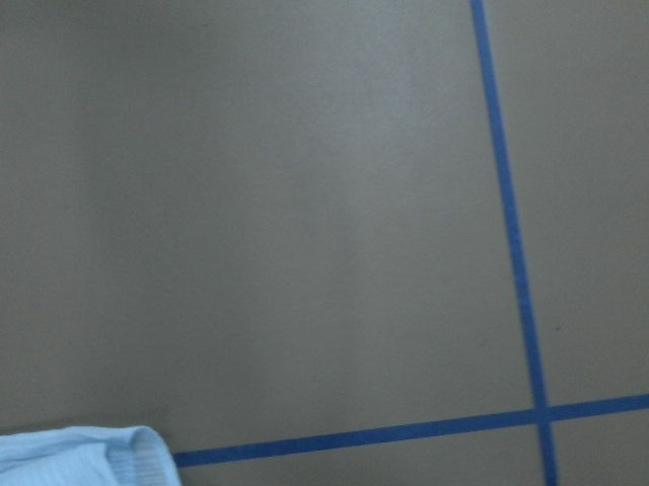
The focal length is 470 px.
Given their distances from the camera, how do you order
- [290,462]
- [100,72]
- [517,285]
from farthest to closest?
[100,72]
[517,285]
[290,462]

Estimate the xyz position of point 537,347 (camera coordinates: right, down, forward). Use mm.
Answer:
(149, 75, 330)

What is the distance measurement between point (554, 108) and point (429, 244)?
0.477 feet

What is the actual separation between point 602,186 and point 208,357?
12.37 inches

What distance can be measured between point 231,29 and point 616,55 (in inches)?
11.88

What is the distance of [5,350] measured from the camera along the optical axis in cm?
32.9

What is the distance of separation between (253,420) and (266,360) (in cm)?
4.1

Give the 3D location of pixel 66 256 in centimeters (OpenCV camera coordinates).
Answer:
(-18.8, 1.1, 34.0)

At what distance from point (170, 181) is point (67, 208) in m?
0.08

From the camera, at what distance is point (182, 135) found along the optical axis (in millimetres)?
352

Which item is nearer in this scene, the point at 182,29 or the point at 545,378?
the point at 545,378

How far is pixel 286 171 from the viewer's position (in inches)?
13.77

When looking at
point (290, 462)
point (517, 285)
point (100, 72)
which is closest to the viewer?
point (290, 462)

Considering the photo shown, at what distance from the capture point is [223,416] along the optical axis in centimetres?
32.1

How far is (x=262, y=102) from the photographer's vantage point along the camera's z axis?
1.174ft

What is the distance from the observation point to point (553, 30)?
369 millimetres

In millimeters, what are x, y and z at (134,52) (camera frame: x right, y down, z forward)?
(-148, -147, 363)

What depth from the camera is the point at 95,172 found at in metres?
0.35

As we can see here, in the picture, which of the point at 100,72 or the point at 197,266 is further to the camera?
the point at 100,72

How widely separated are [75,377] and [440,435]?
0.838 feet

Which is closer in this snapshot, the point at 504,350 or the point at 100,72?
the point at 504,350

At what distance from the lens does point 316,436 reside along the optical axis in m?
0.32

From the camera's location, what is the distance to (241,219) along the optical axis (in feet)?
1.13
